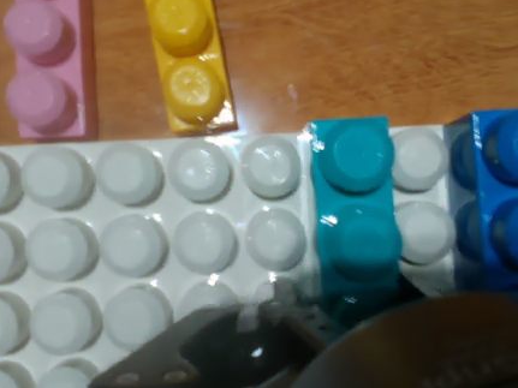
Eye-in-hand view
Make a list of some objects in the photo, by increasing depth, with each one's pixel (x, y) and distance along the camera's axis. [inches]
1. blue toy brick: [358, 238]; 7.8 in
2. white studded baseplate: [426, 224]; 9.2 in

